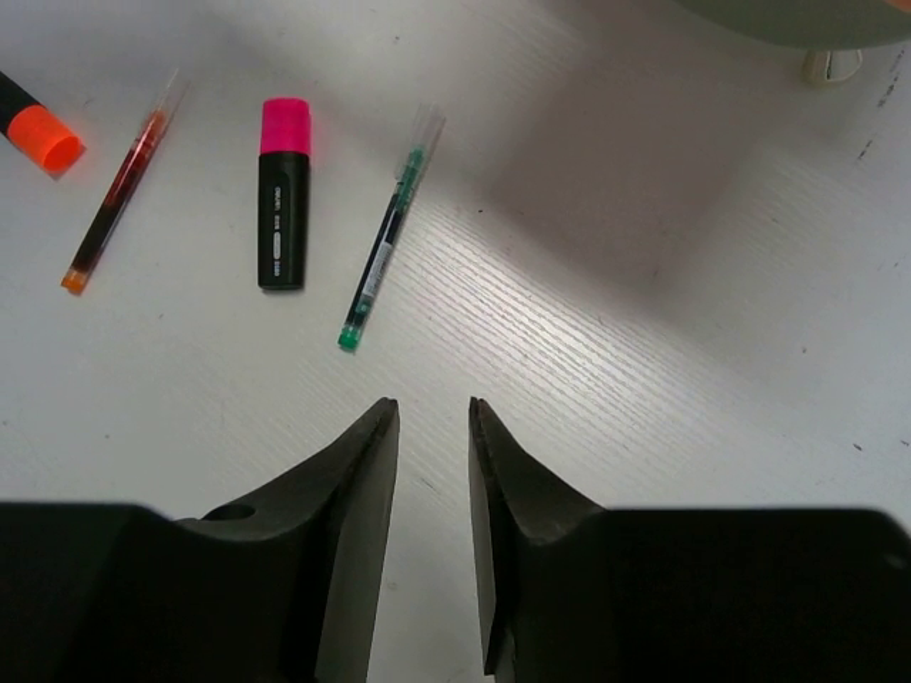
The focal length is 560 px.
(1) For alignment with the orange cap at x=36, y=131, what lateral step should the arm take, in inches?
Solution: Left by 9.1in.
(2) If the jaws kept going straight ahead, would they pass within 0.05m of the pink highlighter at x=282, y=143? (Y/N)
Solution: N.
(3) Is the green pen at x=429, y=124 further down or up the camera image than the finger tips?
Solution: Up.
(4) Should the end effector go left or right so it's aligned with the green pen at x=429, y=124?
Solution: Left.
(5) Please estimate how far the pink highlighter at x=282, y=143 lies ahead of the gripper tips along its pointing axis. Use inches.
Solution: 7.6in.
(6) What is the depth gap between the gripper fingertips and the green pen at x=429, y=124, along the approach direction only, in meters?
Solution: 0.212m.
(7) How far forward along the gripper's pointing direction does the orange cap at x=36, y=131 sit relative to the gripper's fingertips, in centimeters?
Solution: 20.9cm.
